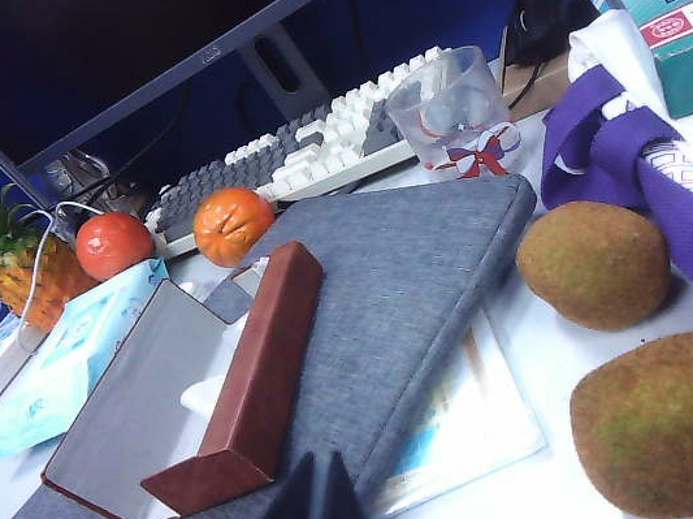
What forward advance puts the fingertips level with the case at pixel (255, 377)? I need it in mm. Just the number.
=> 150
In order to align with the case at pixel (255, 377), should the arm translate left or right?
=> left
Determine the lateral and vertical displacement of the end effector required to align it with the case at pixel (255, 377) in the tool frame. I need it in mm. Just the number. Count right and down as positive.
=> (-55, 134)
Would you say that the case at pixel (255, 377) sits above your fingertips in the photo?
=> yes
